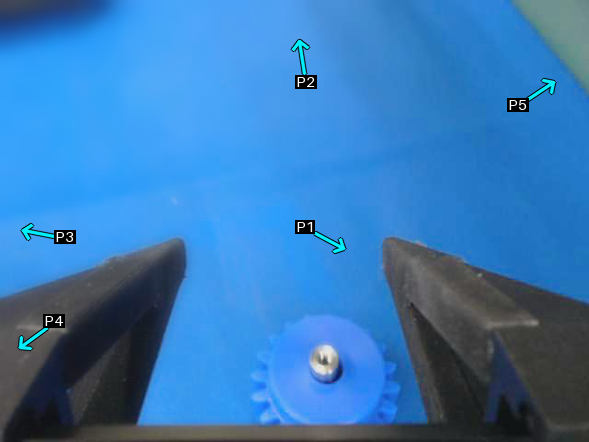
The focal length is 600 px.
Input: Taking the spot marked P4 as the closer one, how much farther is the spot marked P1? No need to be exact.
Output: Roughly 0.25 m.
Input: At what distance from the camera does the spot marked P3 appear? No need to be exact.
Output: Around 0.34 m.
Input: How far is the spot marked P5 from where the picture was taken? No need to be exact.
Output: It's about 0.41 m away.
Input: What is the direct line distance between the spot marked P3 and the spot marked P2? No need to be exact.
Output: It's about 0.23 m.
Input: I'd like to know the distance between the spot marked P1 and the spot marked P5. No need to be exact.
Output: Around 0.20 m.
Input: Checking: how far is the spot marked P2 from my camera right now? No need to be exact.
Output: The camera is 0.44 m from the spot marked P2.
